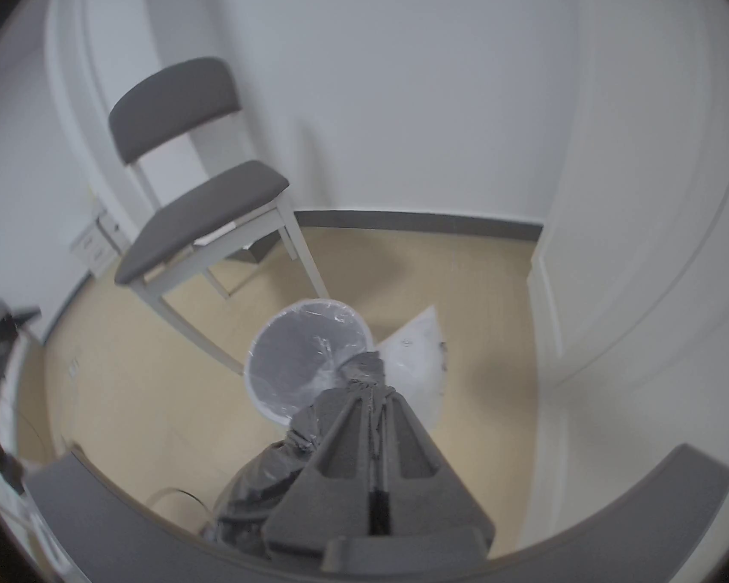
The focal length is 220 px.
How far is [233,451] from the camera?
0.456 metres

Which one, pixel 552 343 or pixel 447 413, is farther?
pixel 447 413

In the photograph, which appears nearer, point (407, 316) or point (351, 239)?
point (407, 316)

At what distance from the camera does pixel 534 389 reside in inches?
17.29

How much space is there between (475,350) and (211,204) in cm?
68.4

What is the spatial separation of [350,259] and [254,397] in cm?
61.2

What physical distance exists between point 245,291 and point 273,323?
513 mm

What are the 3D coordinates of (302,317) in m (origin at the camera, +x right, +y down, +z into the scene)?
(-0.123, 0.052, 0.431)

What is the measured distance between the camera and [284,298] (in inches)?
30.19

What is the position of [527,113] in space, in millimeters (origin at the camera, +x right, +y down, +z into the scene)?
(462, -505, 418)

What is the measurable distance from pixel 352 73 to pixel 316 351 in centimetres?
78.6

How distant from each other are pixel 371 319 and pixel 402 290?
0.463 ft

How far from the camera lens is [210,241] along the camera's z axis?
0.371 meters

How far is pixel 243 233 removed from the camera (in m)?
0.388

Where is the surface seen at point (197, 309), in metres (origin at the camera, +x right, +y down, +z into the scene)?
(-0.705, 0.082, 0.807)

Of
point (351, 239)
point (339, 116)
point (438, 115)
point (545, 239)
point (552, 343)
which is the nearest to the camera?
point (552, 343)

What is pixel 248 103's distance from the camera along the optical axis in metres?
0.625

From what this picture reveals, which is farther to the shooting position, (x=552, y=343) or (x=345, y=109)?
(x=345, y=109)

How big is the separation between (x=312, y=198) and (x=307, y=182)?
0.253 feet

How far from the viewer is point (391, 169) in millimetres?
715

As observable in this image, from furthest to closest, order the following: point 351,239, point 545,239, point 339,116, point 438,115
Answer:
point 351,239, point 339,116, point 438,115, point 545,239

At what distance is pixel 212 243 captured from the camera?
0.358 meters

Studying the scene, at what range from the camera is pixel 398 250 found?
0.832m
